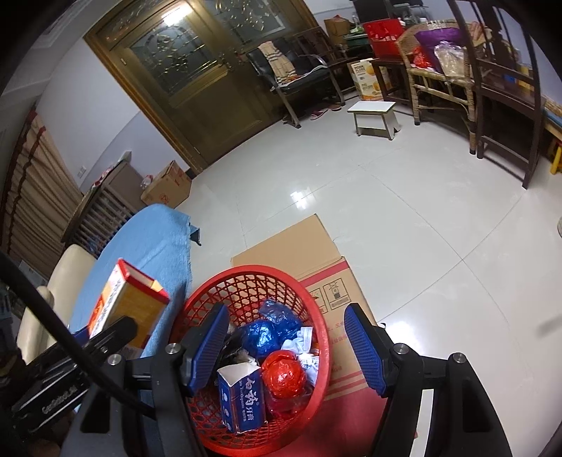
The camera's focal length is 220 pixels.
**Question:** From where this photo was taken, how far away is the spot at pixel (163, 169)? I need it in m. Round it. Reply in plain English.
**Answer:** 2.1 m, roughly.

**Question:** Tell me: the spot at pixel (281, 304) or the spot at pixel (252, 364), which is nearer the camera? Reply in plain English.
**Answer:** That's the spot at pixel (252, 364).

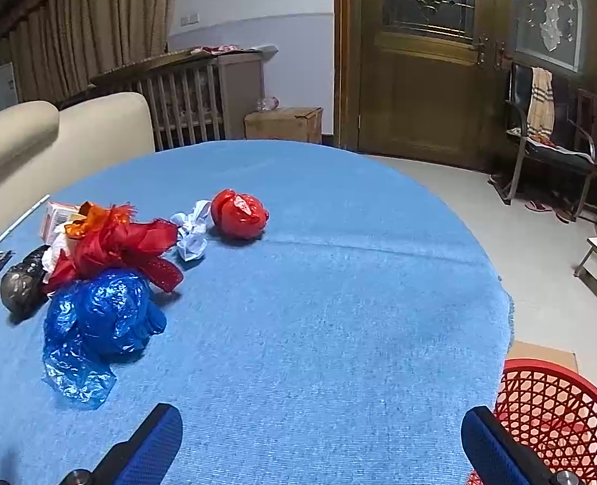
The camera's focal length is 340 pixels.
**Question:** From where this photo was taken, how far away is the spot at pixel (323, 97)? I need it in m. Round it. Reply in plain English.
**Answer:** 2.5 m, roughly.

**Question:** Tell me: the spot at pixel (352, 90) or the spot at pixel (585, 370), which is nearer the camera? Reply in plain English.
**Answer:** That's the spot at pixel (585, 370).

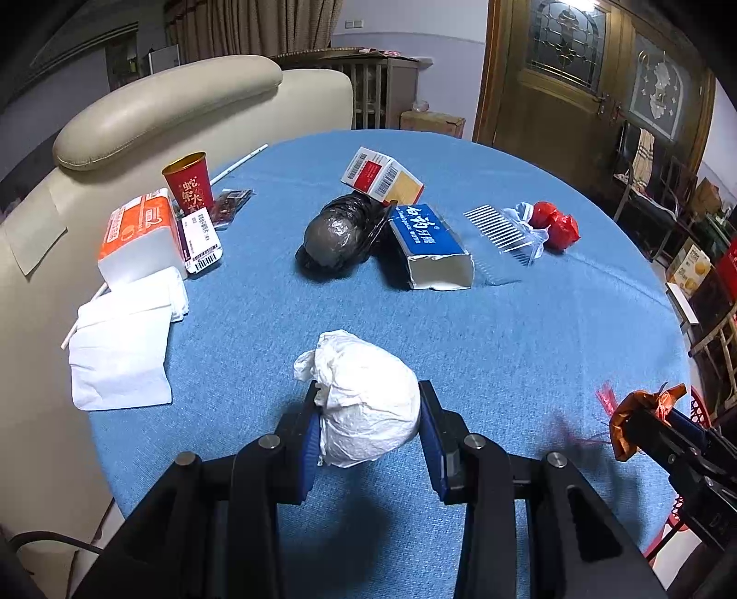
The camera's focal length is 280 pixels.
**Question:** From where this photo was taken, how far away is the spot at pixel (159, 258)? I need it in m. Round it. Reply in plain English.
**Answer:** 0.2 m, roughly.

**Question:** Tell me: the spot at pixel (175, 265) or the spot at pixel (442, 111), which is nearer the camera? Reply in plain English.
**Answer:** That's the spot at pixel (175, 265).

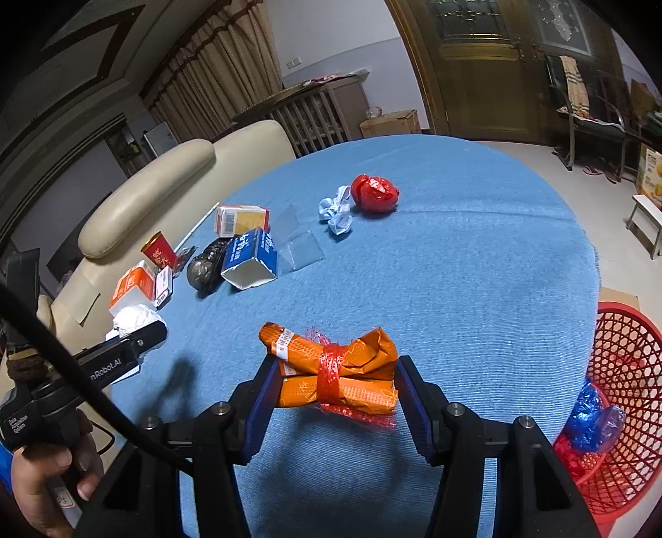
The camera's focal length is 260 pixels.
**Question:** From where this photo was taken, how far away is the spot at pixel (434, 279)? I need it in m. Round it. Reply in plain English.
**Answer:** 0.2 m, roughly.

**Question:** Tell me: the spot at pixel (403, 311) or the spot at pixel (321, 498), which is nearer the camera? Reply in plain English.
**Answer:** That's the spot at pixel (321, 498).

